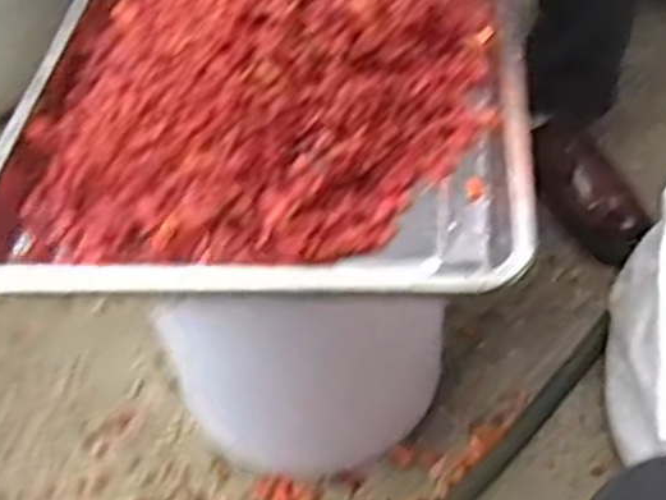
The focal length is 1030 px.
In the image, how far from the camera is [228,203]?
28.05 inches

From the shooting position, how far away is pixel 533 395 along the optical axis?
3.475ft

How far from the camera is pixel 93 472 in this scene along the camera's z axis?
105.2cm

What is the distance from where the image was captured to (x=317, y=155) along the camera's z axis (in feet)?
2.385

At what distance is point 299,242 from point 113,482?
457mm

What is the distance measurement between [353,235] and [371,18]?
0.668 feet

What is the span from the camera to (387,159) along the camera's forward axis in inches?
29.69

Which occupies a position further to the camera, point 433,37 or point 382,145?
point 433,37

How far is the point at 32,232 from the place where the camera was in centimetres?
76.2

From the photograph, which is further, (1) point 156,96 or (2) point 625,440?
(2) point 625,440

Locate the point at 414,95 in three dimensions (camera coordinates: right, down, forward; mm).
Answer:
(64, -121, 796)

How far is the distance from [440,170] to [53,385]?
581mm

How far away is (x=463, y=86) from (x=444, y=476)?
1.306 feet

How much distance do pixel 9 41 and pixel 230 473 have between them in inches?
29.57

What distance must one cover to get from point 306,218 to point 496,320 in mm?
472

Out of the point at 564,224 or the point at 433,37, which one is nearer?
the point at 433,37

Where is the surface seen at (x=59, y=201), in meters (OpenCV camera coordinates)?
(-0.204, -0.036, 0.765)

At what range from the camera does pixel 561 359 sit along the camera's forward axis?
1.073 meters

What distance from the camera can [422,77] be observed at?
811 mm

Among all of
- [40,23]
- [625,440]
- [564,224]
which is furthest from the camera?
[40,23]

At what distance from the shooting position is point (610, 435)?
1.027 metres

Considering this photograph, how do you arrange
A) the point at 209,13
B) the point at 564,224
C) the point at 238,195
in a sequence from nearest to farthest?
the point at 238,195
the point at 209,13
the point at 564,224

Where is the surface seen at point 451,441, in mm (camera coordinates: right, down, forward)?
(120, 193, 1034)
